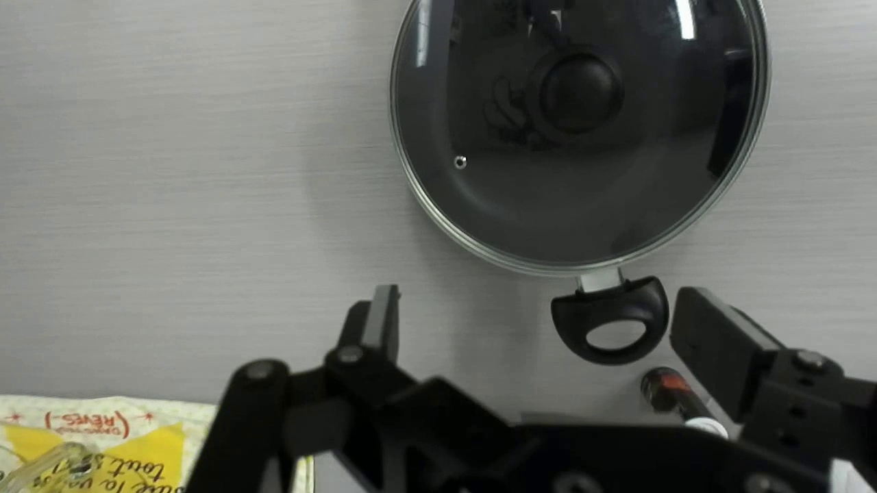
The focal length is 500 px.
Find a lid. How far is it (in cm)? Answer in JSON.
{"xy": [562, 206], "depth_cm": 43.1}
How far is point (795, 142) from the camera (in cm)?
42.8
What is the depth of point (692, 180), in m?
0.373
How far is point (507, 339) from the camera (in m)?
0.501
